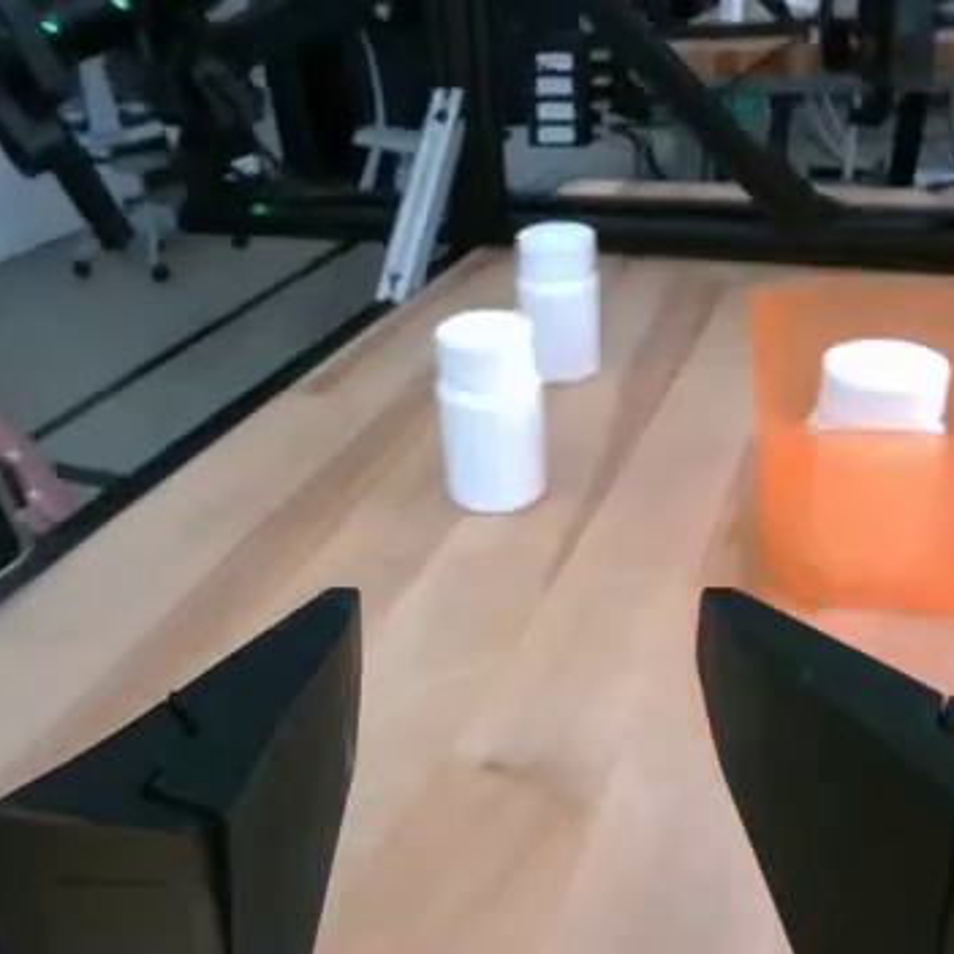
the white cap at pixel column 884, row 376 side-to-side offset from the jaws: Right by 11.5 centimeters
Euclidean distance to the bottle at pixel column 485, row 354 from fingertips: 21.4 centimeters
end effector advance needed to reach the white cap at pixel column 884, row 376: 16.3 centimeters
